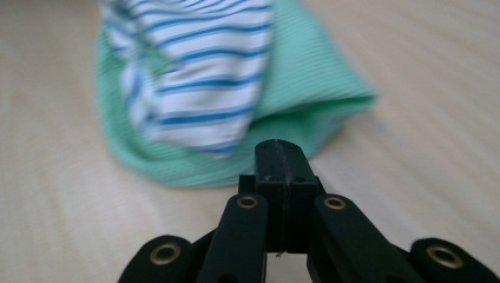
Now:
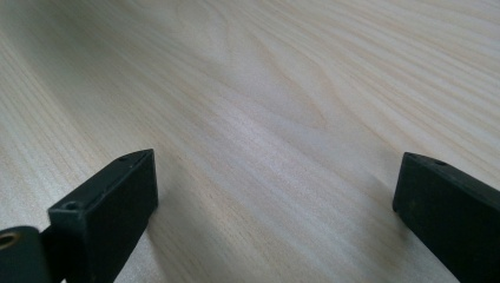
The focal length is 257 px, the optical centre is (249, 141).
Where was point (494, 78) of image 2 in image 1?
out of view
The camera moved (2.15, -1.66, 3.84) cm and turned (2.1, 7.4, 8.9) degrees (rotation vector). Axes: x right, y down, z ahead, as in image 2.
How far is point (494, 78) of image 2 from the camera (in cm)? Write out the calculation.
Match in image 1: out of view, so can't triangulate
Depth ≈ 12.7 cm
